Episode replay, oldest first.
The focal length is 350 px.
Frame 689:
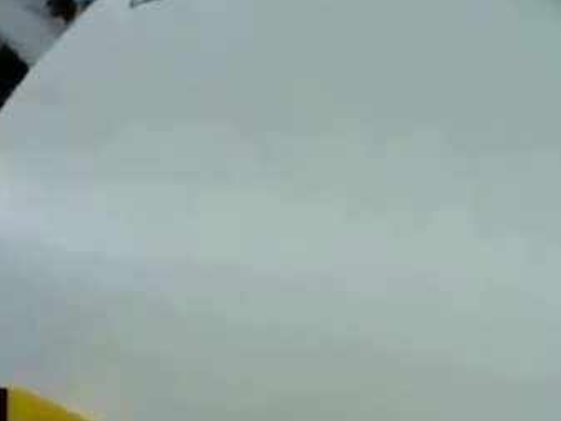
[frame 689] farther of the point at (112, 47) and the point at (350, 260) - The point at (112, 47).
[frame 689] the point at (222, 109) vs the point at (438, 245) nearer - The point at (438, 245).
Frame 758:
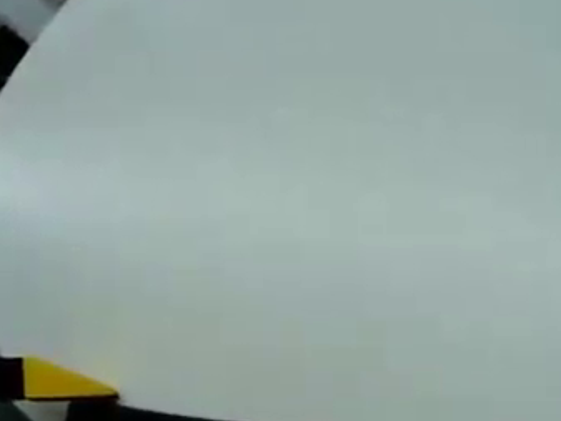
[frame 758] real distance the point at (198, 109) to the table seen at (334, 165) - 10.6 cm.
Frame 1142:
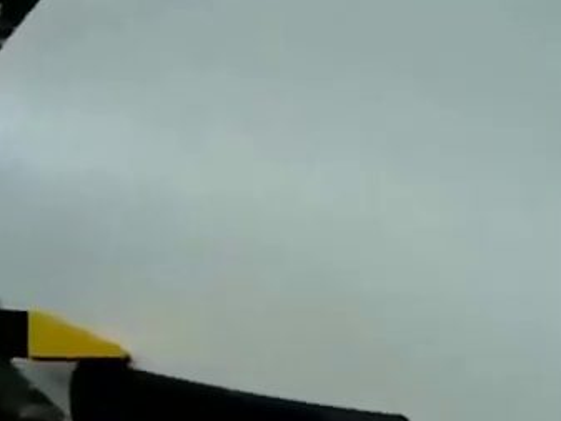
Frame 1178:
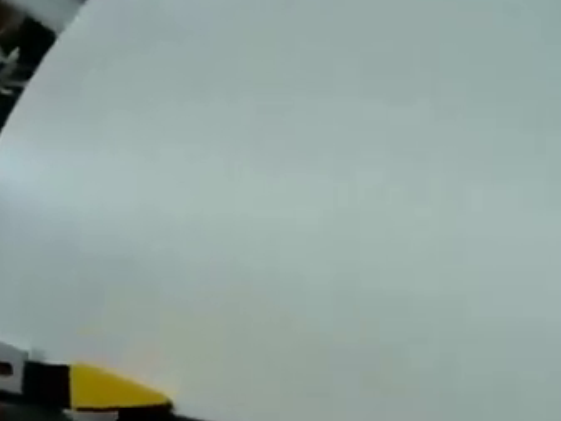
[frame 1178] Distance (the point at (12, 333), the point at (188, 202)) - 23.1 cm.
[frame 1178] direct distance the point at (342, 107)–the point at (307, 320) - 11.2 cm.
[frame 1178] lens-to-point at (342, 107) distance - 18.3 cm.
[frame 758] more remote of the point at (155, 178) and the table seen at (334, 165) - The point at (155, 178).
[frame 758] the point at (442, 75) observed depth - 16.2 cm.
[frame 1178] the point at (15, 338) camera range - 24.0 cm.
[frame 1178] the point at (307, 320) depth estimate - 14.2 cm.
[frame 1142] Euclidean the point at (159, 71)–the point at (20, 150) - 17.3 cm.
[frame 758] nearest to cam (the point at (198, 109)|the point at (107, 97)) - The point at (198, 109).
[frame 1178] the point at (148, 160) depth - 24.2 cm.
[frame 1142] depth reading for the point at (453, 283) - 12.3 cm.
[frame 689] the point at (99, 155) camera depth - 27.2 cm.
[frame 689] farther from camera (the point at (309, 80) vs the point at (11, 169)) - The point at (11, 169).
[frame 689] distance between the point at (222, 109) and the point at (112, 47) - 33.0 cm.
